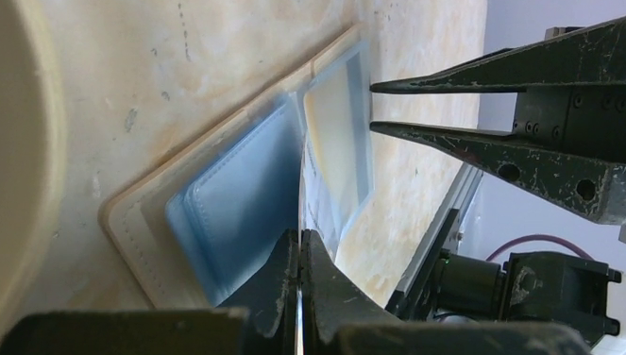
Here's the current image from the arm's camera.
**Question:** Which is farther away in this picture, the spot at pixel column 358, row 9 or the spot at pixel column 530, row 201?
**Answer:** spot at pixel column 530, row 201

**Question:** Pick the nearer of the spot at pixel column 243, row 137 and the spot at pixel column 126, row 353.
**Answer:** spot at pixel column 126, row 353

**Question:** Answer this for the image: the spot at pixel column 139, row 251 closer to the camera than the spot at pixel column 609, row 135?
**Answer:** Yes.

**Question:** What's the range from the camera to the spot at pixel column 598, row 42? [centimetres] Leave out the unit.
**Answer:** 14.1

**Question:** Q: distance between the spot at pixel column 126, row 353 and the spot at pixel column 358, row 9? [centimetres] Leave out the unit.
**Answer:** 20.6

